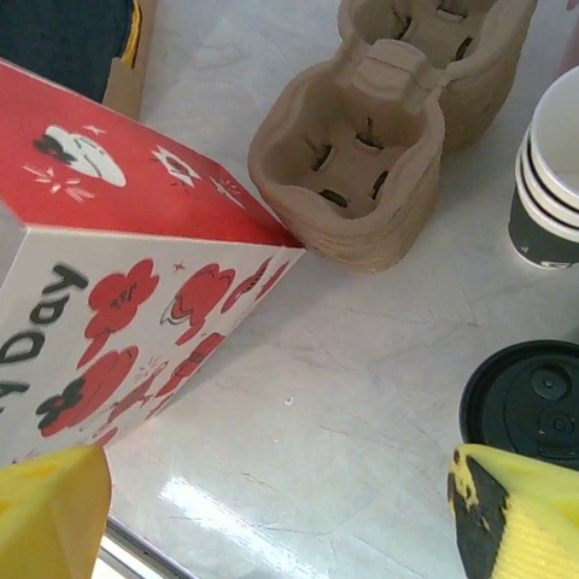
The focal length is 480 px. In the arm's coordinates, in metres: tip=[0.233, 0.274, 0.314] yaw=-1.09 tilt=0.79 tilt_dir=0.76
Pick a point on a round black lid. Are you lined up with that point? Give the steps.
Round black lid: at (554, 410)
Going straight down, the gripper lands at: (382, 441)
Error right in the picture: about 0.094 m
Error up in the picture: about 0.015 m
Picture right, in the arm's axes = (cos(yaw), sin(yaw)) = (cos(-1.09), sin(-1.09)) = (0.462, -0.887)
Picture up, in the arm's axes = (-sin(yaw), cos(yaw)) = (0.887, 0.462)
Move = error right * picture right + error up * picture up = 0.094 * (0.462, -0.887) + 0.015 * (0.887, 0.462) = (0.057, -0.076) m
Target = tip + move = (0.233, 0.274) + (0.057, -0.076) = (0.290, 0.198) m
Distance to move = sqrt(0.057^2 + (-0.076)^2) = 0.095 m
Lined up (within 0.02 m)? 0.095 >= 0.02, so no
